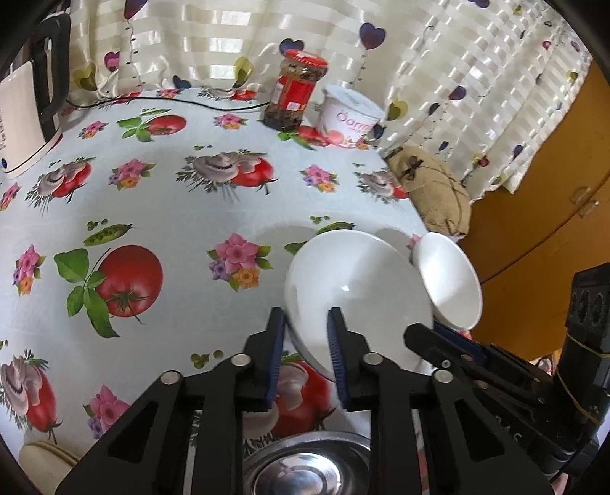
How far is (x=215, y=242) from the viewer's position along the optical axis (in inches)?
8.14

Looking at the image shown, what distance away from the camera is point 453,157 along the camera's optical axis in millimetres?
674

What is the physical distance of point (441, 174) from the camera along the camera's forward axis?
0.545 meters

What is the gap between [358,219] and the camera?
0.955 ft

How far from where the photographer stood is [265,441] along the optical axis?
0.135 meters

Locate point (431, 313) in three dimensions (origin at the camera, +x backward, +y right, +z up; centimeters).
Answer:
(-15.3, 9.5, -4.3)

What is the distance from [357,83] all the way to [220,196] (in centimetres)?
41.3

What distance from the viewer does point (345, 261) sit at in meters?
0.171

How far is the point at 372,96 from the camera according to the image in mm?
392

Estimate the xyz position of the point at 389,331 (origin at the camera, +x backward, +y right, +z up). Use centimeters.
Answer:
(-16.2, 6.4, -5.7)

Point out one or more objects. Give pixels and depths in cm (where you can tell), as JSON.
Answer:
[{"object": "desk", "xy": [160, 198], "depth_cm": 20.7}, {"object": "shiny metal dish", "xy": [305, 468]}]

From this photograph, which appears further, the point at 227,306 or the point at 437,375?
the point at 227,306

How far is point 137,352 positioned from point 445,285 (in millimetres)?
329

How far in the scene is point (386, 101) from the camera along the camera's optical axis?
0.375 meters

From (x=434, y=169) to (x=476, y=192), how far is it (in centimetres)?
29.5

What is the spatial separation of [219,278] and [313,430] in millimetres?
151

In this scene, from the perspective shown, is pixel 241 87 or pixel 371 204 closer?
pixel 371 204

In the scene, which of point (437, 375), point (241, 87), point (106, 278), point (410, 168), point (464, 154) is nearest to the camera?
point (437, 375)
